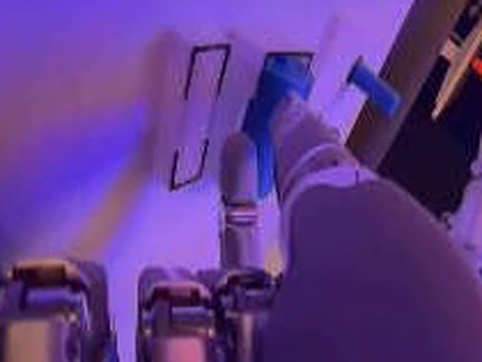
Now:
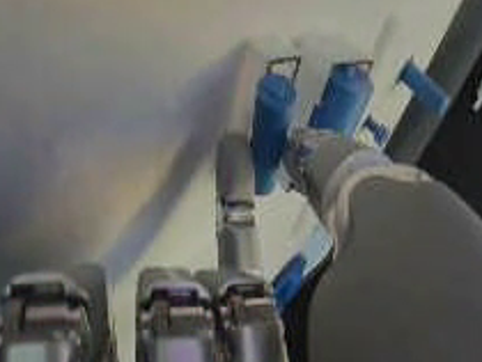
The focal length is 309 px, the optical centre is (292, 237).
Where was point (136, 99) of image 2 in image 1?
[57, 93]
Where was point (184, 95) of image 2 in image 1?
[110, 89]
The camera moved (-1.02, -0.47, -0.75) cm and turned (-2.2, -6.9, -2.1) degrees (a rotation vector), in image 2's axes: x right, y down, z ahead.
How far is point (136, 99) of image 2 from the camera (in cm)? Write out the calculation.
Same point in image 1: (57, 93)
Lens distortion: too large to triangulate
Depth by eye ≈ 8.6 cm
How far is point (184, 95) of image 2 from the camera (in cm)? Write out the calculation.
Same point in image 1: (110, 89)
Lens distortion: too large to triangulate
Depth by eye ≈ 10.0 cm
